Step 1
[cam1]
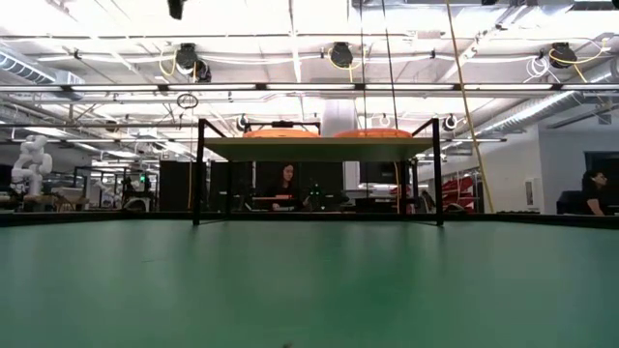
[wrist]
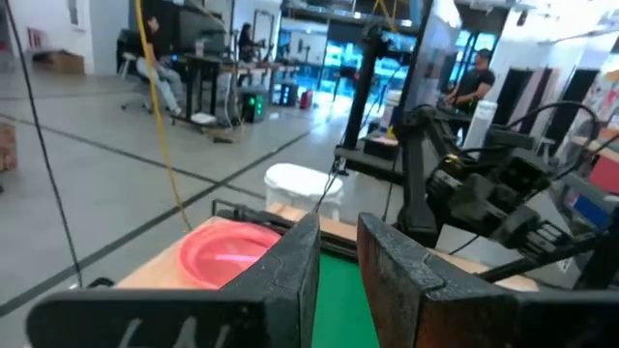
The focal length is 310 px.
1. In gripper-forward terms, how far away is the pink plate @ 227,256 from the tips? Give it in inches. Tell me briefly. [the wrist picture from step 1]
Approx. 11.4 inches.
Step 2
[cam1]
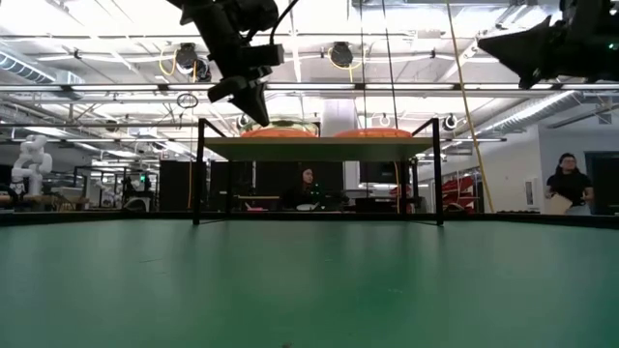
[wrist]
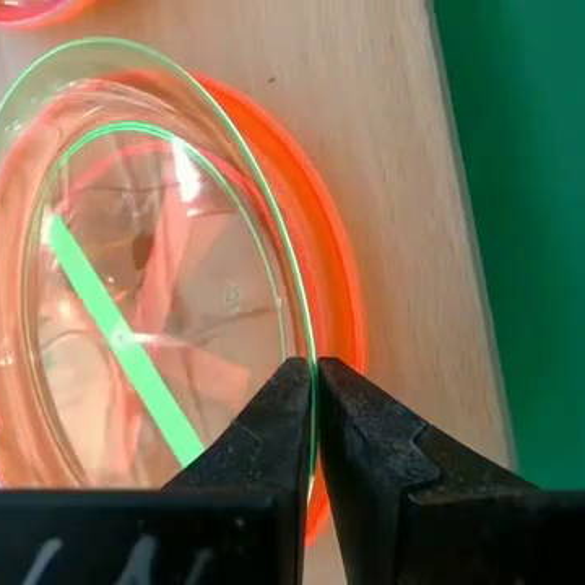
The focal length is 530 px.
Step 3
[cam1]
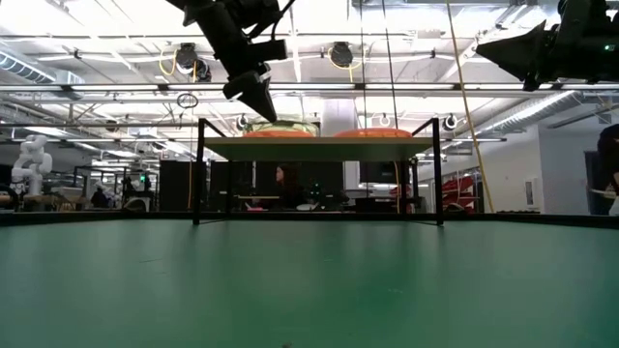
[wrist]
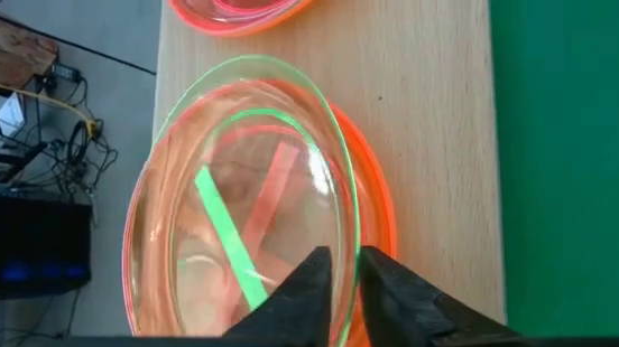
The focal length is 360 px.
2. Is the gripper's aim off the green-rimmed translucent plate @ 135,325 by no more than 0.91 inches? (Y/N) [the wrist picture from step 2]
N
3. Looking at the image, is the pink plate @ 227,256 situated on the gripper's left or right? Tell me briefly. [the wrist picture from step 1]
I'm going with left.
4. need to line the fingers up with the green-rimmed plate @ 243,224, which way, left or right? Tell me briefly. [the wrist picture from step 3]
The green-rimmed plate @ 243,224? left.
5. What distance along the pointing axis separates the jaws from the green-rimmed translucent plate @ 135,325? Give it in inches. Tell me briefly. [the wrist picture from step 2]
About 1.8 inches.
